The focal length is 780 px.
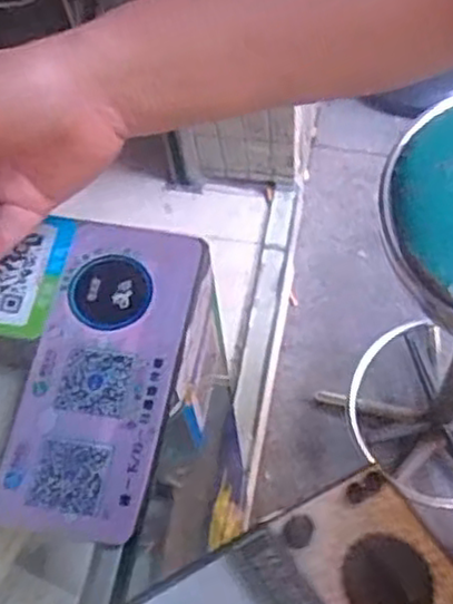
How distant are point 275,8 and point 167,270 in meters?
0.174

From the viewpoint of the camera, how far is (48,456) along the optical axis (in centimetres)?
45.5

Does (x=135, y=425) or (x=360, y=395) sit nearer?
(x=135, y=425)

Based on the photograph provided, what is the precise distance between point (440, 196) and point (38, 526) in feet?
1.666

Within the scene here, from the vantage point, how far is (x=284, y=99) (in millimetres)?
453

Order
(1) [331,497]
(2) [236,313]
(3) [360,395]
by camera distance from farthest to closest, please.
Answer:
(2) [236,313]
(3) [360,395]
(1) [331,497]

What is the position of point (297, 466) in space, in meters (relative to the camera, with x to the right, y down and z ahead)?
(0.138, 0.317, 1.478)

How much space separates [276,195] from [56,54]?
1.211m

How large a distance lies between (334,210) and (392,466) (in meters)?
0.653

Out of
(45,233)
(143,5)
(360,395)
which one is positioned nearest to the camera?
(143,5)

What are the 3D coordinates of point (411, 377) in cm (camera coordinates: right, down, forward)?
(34.5, 14.1, 142.0)

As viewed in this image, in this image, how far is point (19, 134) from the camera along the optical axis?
0.443 meters

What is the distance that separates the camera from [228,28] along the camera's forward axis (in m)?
0.419

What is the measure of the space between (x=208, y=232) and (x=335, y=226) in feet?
0.990

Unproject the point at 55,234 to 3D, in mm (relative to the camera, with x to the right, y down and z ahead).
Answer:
(-111, -43, 526)

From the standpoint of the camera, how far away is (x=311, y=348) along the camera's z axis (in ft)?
5.198

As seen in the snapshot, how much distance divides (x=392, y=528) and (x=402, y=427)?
3.393 ft

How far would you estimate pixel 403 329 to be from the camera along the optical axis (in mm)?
1438

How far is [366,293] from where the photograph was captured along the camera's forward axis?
64.28 inches

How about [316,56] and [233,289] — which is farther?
[233,289]

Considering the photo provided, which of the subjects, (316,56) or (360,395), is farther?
(360,395)

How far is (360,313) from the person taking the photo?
160.6cm

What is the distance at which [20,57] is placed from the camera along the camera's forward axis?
16.99 inches
